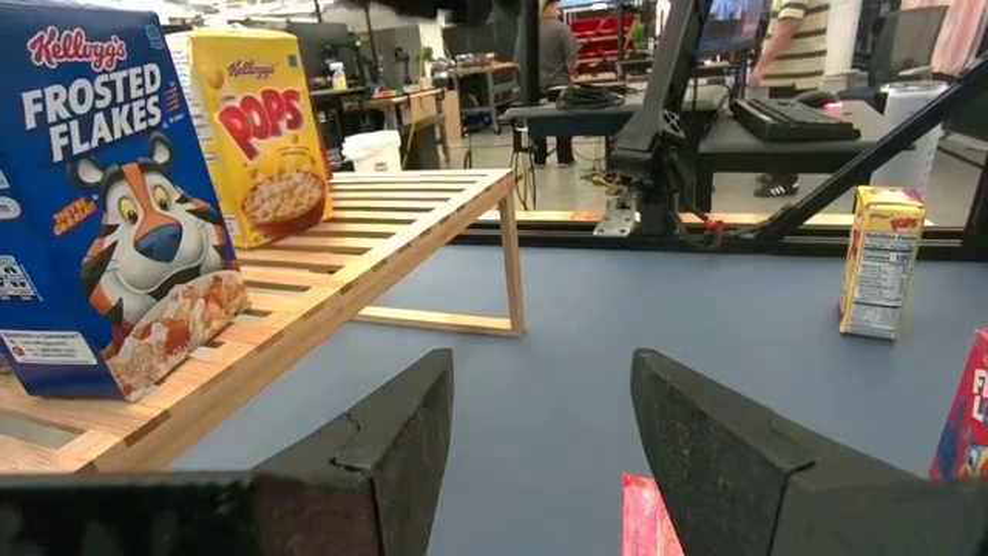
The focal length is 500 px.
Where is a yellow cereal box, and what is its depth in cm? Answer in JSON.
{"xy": [238, 64], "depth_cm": 28.4}
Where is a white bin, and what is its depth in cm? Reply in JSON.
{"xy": [372, 147], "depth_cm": 387.3}
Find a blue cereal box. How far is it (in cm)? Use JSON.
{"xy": [121, 283], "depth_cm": 16.1}
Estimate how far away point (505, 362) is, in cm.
47.2
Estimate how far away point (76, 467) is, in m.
0.140
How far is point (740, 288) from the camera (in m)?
0.561
